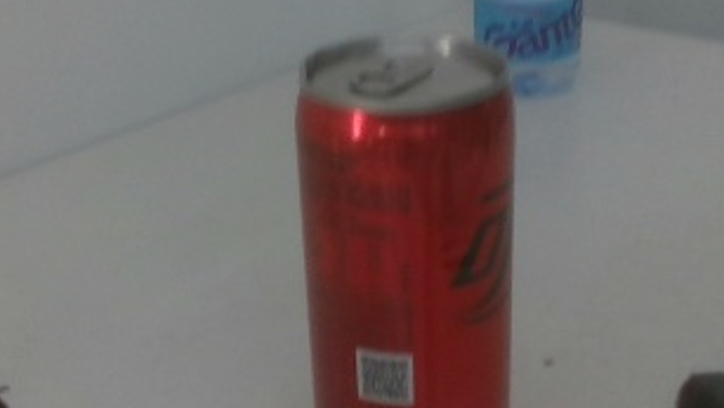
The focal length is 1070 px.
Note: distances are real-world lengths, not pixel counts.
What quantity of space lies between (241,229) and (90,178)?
0.398 ft

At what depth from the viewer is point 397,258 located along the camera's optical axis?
10.10 inches

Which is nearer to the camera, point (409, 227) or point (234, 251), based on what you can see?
point (409, 227)

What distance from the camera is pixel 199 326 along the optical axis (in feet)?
1.509

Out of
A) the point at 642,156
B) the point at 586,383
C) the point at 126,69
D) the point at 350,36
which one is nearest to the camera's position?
the point at 586,383

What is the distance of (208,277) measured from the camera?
0.500m

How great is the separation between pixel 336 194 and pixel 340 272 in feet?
0.070

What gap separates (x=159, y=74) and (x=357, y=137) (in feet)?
1.492

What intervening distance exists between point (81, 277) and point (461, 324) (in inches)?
11.22

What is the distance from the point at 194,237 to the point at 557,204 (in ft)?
0.598

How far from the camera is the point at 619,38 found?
0.758 metres

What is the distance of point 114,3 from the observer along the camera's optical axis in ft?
2.092

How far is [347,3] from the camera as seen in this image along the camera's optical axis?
0.771 metres

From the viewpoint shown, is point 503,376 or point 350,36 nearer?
point 503,376

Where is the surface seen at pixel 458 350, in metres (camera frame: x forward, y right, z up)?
(0.274, 0.025, -0.037)

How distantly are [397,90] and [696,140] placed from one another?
38.2 centimetres

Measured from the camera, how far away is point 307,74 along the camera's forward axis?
10.54 inches

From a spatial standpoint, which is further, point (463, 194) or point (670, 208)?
point (670, 208)

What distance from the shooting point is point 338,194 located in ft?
0.833

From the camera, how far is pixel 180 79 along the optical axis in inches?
27.13

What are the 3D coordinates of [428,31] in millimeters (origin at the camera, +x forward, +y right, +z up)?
(803, 49, 129)

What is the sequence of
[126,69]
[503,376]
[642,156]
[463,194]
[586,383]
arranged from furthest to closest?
[126,69] → [642,156] → [586,383] → [503,376] → [463,194]

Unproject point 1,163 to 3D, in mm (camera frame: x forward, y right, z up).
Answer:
(618, -212, 24)
